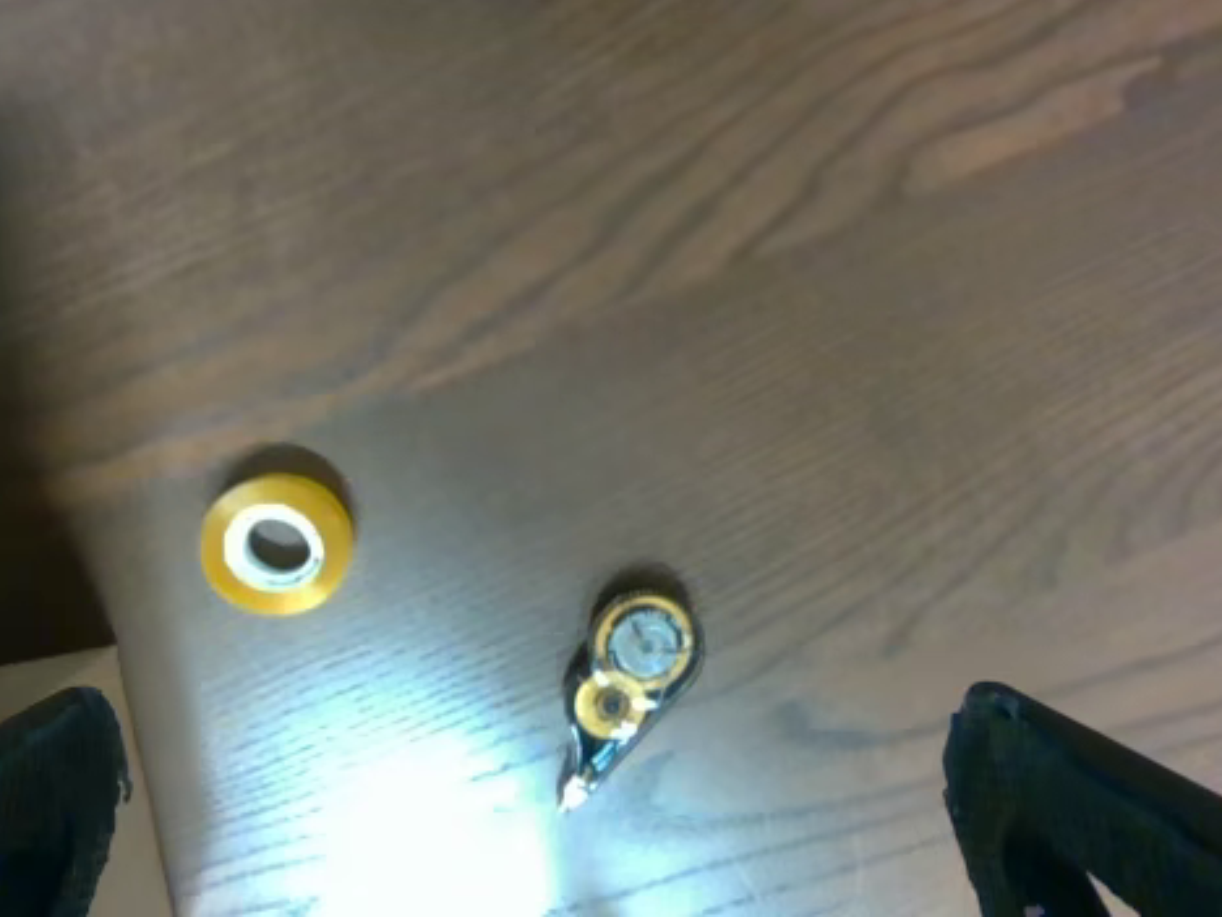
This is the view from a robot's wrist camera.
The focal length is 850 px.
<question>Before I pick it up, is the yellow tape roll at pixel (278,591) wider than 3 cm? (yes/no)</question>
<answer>Yes.</answer>
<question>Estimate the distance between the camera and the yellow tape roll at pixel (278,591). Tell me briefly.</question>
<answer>Close to 32.7 cm.</answer>
